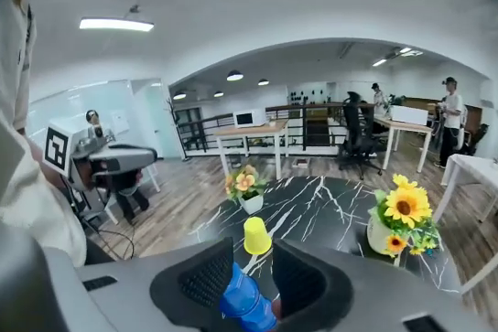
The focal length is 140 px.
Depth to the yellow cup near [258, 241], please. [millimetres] 319 mm
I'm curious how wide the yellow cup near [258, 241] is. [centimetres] 6.0 cm
